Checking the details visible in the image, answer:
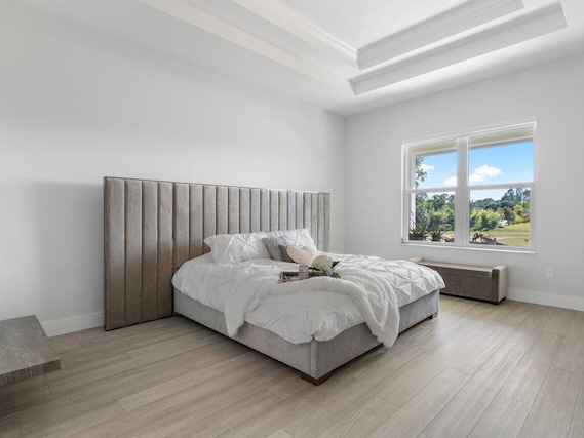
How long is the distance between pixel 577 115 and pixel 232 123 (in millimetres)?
4047

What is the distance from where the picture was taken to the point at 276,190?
4514mm

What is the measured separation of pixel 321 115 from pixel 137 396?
4749 mm

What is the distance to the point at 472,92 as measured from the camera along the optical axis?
14.4 feet

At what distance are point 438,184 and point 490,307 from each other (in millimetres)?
1938

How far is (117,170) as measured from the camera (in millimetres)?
3304

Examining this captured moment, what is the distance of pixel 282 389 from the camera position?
2067 millimetres

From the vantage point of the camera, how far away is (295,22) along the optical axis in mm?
3439

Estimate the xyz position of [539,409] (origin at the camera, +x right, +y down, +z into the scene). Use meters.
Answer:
(1.41, 1.09, 1.84)

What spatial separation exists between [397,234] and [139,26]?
14.1 feet

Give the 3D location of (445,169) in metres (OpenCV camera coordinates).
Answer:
(2.31, -0.74, 4.83)

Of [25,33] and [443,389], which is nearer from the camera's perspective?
[443,389]

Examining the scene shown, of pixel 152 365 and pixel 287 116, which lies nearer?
pixel 152 365

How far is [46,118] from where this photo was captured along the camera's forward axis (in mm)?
2889

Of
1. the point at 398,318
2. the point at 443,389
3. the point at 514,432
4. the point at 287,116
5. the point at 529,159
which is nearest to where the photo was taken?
the point at 514,432

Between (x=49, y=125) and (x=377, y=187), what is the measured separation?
4.42m

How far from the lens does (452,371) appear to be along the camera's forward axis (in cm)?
227

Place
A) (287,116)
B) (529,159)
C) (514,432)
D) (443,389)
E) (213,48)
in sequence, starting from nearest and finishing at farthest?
1. (514,432)
2. (443,389)
3. (213,48)
4. (529,159)
5. (287,116)

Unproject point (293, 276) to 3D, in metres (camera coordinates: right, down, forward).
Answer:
(0.01, 0.46, 2.57)

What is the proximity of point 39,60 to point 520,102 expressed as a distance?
518cm

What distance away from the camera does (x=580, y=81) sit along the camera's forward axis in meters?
3.59

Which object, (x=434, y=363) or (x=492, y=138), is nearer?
(x=434, y=363)

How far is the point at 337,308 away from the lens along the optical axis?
85.1 inches
